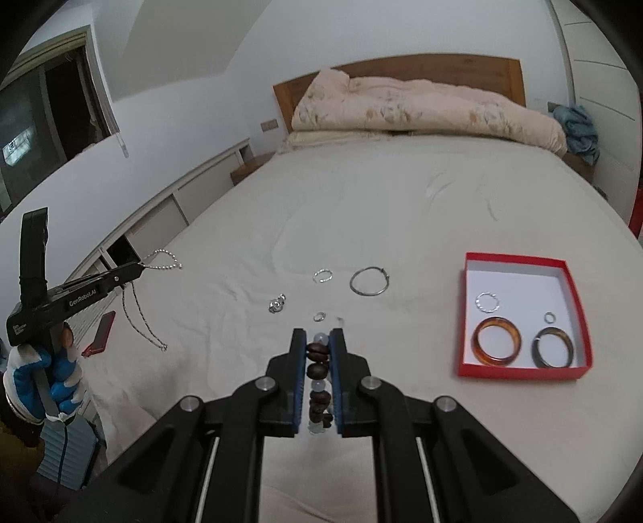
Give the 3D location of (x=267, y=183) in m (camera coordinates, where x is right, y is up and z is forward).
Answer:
(-0.222, 0.376, 1.006)

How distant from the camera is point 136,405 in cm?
31.4

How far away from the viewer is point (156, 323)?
1.580ft

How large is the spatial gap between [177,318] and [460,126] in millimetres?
1363

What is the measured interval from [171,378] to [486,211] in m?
0.75

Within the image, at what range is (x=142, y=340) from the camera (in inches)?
17.76

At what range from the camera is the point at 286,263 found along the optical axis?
0.52m

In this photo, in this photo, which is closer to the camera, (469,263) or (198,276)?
(469,263)

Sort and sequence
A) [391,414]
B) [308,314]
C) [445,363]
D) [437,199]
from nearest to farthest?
[391,414]
[445,363]
[308,314]
[437,199]

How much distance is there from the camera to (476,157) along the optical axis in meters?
0.72

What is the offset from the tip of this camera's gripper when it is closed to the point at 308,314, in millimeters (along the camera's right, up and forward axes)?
(-18, -33, 266)

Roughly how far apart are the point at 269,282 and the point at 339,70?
5.196 ft

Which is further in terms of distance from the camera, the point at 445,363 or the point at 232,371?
the point at 232,371

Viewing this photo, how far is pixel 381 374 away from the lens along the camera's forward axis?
0.936ft

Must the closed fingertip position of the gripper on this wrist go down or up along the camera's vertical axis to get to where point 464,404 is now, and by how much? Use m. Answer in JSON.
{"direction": "down", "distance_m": 0.117}

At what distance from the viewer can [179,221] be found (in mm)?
1445

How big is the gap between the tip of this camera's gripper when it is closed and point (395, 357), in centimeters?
20.9

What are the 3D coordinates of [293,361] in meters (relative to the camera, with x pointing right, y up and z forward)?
(-0.009, -0.035, 0.091)

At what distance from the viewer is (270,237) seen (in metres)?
0.62

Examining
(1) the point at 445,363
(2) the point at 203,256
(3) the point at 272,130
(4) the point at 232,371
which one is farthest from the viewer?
(3) the point at 272,130

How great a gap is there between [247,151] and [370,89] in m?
1.22

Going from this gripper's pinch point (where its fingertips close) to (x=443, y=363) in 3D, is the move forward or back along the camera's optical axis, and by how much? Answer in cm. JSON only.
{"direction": "forward", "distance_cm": 13.9}

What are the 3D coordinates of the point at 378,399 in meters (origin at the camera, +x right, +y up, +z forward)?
(0.018, -0.039, 0.067)

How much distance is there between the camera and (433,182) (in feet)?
2.08

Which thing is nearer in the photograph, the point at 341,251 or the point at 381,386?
the point at 381,386

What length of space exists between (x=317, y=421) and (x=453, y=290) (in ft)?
1.06

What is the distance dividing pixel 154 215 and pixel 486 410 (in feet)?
5.55
